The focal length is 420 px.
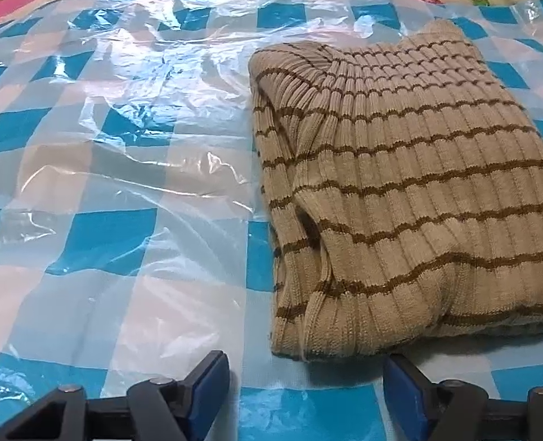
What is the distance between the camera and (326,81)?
9.61 inches

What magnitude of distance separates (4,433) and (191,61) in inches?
13.94

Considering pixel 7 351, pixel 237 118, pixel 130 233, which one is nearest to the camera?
pixel 7 351

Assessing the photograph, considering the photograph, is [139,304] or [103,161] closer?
[139,304]

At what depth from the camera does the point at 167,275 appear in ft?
0.661

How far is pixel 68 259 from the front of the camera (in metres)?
0.209

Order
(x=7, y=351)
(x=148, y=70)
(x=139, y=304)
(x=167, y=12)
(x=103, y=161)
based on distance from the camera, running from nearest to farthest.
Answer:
(x=7, y=351) < (x=139, y=304) < (x=103, y=161) < (x=148, y=70) < (x=167, y=12)

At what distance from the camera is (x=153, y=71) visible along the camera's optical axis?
1.149ft

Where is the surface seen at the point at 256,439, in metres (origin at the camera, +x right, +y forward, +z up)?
(-0.006, 0.138, -0.079)

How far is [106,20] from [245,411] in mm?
458

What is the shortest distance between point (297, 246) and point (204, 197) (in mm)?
91

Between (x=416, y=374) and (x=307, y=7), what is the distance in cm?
45.0

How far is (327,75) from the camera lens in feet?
0.848

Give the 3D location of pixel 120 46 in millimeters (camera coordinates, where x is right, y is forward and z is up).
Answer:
(-156, 386, 180)

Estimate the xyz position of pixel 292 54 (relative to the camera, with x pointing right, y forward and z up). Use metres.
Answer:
(0.013, 0.264, 0.111)

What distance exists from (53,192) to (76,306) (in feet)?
0.334

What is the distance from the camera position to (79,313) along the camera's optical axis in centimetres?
17.6

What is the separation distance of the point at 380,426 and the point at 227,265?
0.354 feet

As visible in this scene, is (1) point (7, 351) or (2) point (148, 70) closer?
(1) point (7, 351)

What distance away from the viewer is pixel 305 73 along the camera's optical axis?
0.243 meters

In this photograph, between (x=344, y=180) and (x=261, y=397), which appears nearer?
(x=261, y=397)

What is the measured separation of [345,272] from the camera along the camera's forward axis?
164 mm

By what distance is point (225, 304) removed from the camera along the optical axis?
0.190 m
